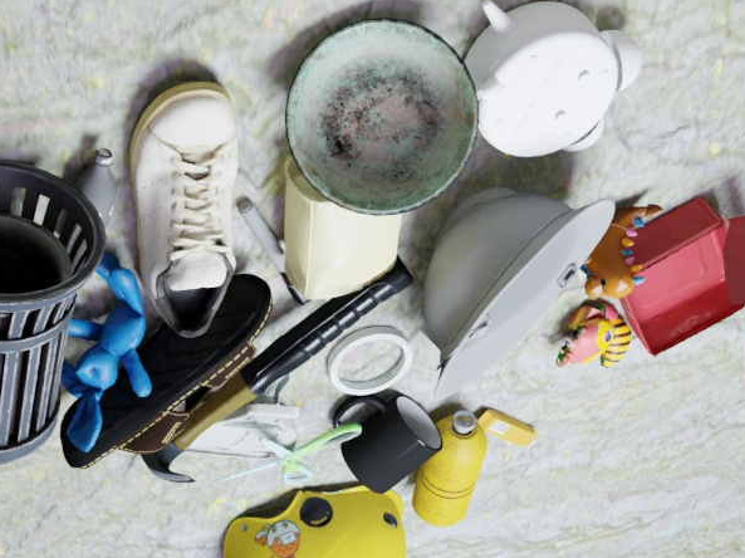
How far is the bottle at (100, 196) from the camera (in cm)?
98.9
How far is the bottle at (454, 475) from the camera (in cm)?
136.0
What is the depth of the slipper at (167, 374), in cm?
111.9
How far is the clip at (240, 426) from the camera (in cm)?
123.6
